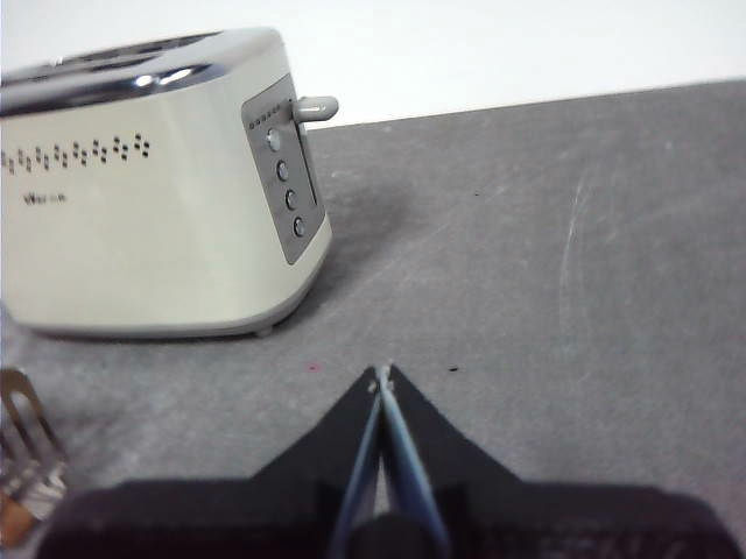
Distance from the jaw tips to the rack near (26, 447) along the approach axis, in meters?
0.153 meters
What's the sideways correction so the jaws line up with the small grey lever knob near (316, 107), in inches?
left 1.7 inches
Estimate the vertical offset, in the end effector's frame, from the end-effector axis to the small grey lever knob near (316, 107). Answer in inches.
up 2.0 inches
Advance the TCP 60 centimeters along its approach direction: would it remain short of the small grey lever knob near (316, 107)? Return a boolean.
false
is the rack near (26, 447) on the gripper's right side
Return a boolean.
false
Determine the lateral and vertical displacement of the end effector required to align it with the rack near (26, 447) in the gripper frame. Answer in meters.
left 0.214 meters / down 0.137 meters
